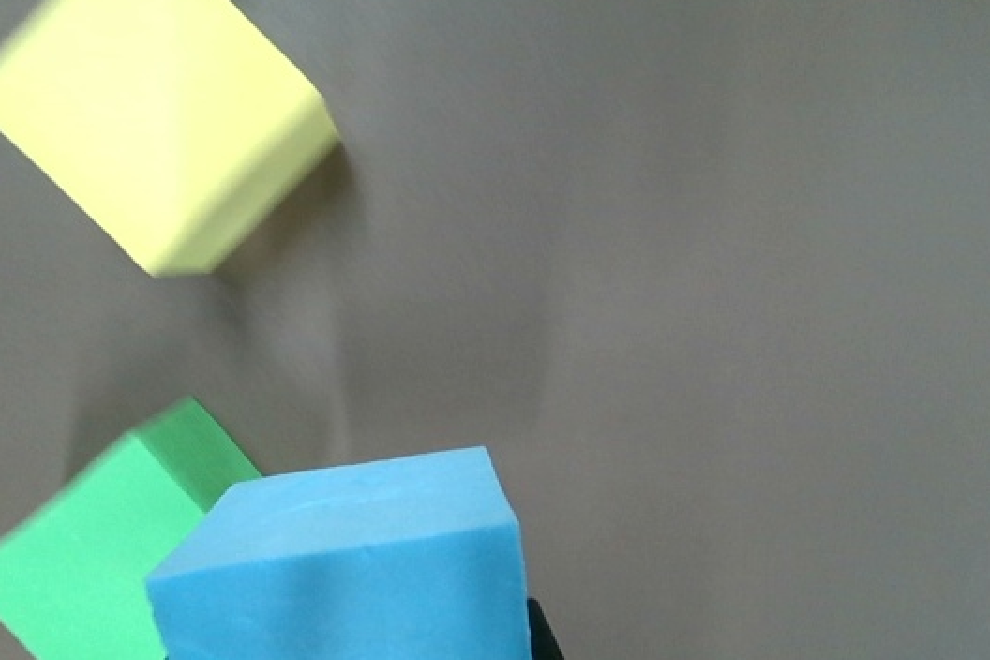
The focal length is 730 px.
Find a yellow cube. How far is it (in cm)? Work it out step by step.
Location: (139, 89)
Edges: (67, 193), (240, 13)
Span in the image = sqrt((240 - 67)**2 + (193 - 13)**2) = 250 px
Actual span ~ 6.1 cm
Depth = focal length * actual span / span in the image = 730 * 6.1 / 250 = 17.8 cm
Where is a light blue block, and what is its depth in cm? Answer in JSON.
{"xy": [338, 614], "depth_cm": 11.3}
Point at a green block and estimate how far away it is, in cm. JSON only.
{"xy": [64, 578], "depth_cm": 19.1}
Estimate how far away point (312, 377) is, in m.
0.24
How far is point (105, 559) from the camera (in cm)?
19.0
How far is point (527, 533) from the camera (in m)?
0.25
